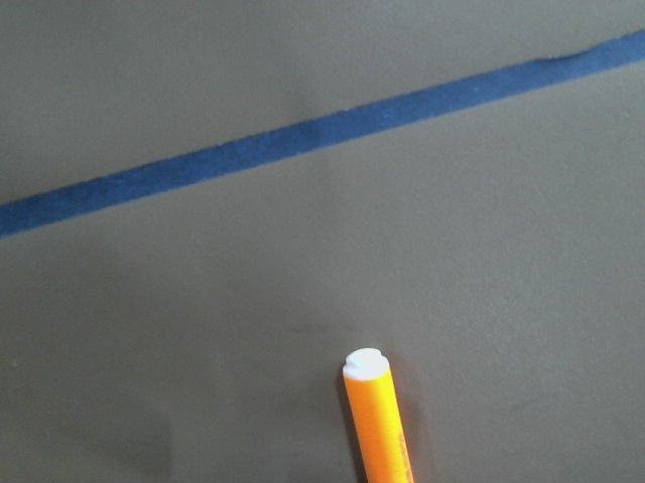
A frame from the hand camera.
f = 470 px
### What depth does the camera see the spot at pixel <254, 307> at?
0.161m

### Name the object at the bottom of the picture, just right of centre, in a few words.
An orange marker-like stick with a white end

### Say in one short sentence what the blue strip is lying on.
The blue strip is lying on a flat grey surface.

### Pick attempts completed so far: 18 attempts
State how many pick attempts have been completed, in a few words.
18 attempts

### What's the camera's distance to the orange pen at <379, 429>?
0.159m

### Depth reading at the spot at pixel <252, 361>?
0.163m

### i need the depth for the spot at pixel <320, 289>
0.163m

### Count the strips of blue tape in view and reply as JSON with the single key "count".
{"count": 1}

